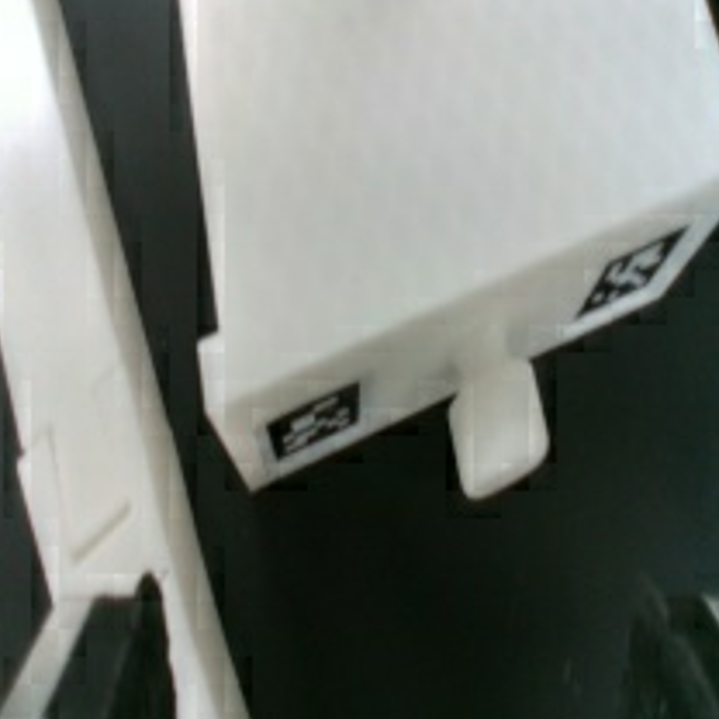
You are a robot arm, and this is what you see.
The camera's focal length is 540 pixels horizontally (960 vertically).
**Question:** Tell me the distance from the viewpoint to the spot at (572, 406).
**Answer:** 5.4 inches.

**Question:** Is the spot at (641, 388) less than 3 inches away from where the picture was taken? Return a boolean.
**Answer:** False

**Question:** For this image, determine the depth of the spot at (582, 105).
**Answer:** 4.2 inches.

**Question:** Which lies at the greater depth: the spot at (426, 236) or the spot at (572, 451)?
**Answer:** The spot at (572, 451).

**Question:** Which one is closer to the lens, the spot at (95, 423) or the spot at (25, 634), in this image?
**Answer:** The spot at (95, 423).

